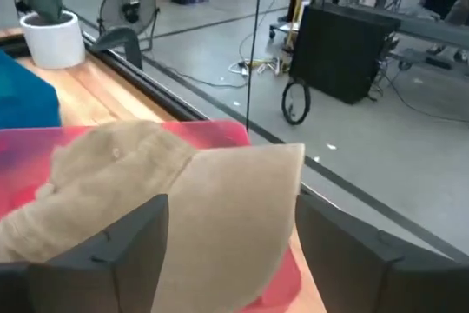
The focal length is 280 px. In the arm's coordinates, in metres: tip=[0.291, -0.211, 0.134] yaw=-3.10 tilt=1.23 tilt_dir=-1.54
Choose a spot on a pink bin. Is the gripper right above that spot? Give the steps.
Pink bin: pixel (0, 169)
Spot straight below the gripper: (224, 267)
Error right in the image ≈ -0.206 m
Error up in the image ≈ 0.127 m
Image right, in the arm's axes = (cos(yaw), sin(yaw)) = (cos(-3.10), sin(-3.10)) = (-0.999, -0.042)
Image up, in the arm's axes = (-sin(yaw), cos(yaw)) = (0.042, -0.999)
Move = error right × image right + error up × image up = -0.206 × (-0.999, -0.042) + 0.127 × (0.042, -0.999) = (0.211, -0.118) m
Target = tip + move = (0.291, -0.211) + (0.211, -0.118) = (0.502, -0.329) m
Distance to move = √(0.211² + (-0.118)²) = 0.242 m
Lined up (within 0.02 m)? 0.242 ≥ 0.02, so no
